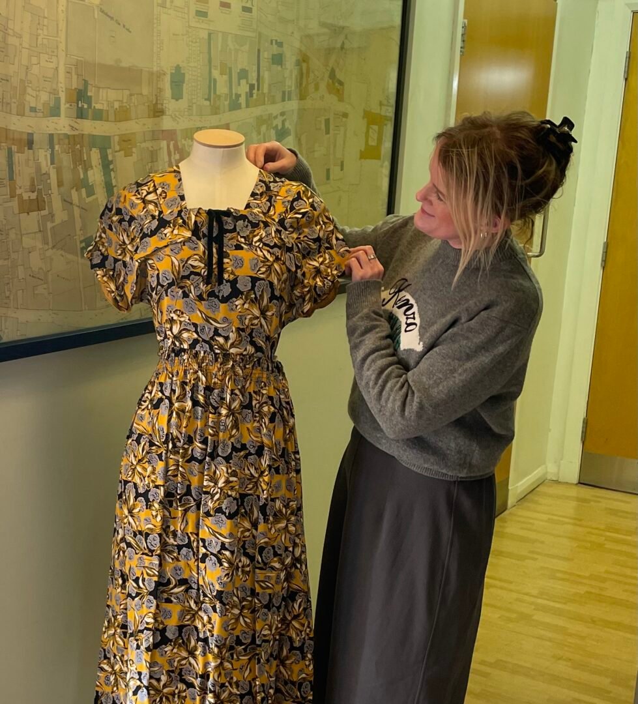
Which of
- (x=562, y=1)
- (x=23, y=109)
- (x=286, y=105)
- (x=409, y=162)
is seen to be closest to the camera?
(x=23, y=109)

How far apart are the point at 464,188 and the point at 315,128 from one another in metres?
0.90

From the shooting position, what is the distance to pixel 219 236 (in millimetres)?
1329

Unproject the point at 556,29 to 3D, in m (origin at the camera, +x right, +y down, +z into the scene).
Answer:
(0.94, -1.28, 3.43)

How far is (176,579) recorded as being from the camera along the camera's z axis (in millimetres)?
1370

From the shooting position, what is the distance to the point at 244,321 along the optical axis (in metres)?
1.35

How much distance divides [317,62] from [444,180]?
883 mm

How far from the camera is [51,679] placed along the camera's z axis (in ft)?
5.19

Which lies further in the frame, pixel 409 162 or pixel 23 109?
pixel 409 162

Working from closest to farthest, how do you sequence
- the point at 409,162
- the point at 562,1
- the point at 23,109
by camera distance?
the point at 23,109 → the point at 409,162 → the point at 562,1

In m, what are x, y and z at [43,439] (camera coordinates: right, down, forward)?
(-0.48, 0.15, 1.50)

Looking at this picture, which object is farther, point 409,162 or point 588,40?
point 588,40

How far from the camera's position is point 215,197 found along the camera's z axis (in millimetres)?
1392

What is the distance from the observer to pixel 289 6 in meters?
2.00

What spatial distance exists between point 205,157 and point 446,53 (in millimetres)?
1498

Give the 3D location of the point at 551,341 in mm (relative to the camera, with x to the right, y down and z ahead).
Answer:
(1075, -47, 3990)

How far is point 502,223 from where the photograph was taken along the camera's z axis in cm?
137

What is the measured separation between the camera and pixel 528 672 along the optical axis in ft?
8.10

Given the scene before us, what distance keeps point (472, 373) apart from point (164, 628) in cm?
63

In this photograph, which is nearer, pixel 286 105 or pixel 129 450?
pixel 129 450

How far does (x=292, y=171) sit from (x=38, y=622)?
938mm

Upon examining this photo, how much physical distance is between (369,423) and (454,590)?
0.33 metres

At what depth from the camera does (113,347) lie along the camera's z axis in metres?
1.62
